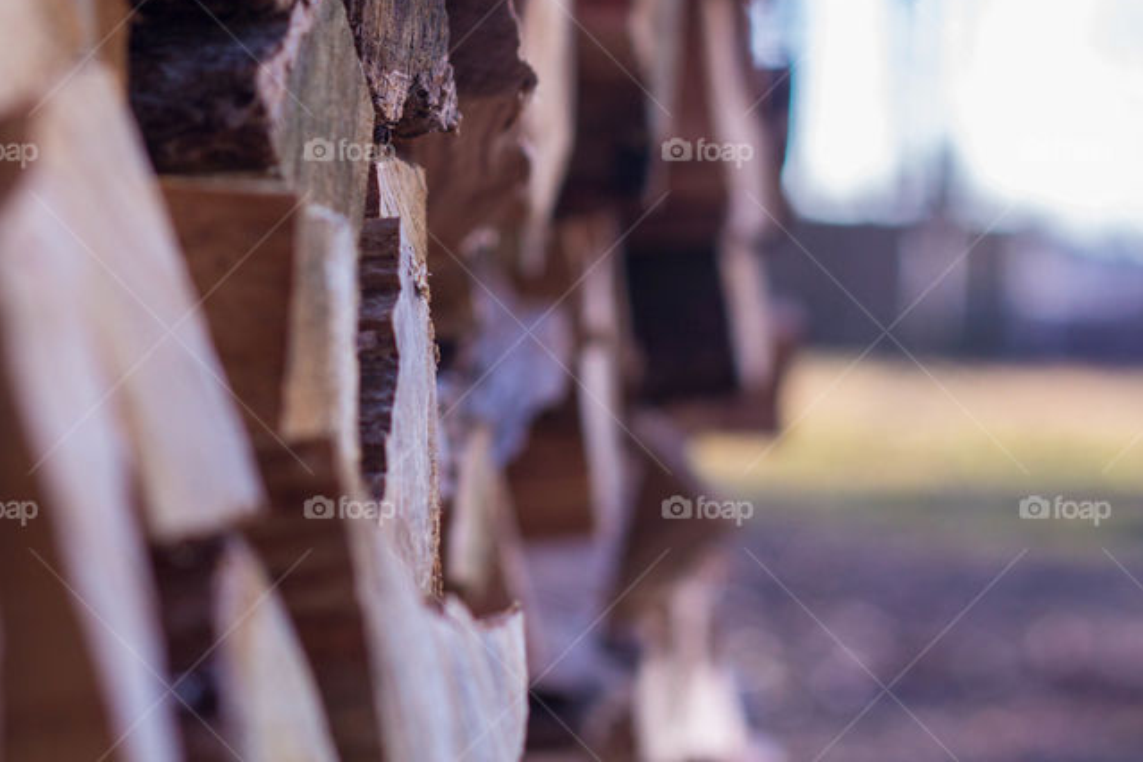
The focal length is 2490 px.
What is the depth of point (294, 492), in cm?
68.8
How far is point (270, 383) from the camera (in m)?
0.71
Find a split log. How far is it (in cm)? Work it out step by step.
Pixel: (401, 392)
Edge pixels: (383, 217), (426, 592)
Apparent span = sqrt((426 - 383)^2 + (592 - 217)^2) = 377 px
Physical span: about 13.0 cm
Depth = focal length * physical span / apparent span = 2490 * 13.0 / 377 = 85.9 cm
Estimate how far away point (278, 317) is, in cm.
71.1
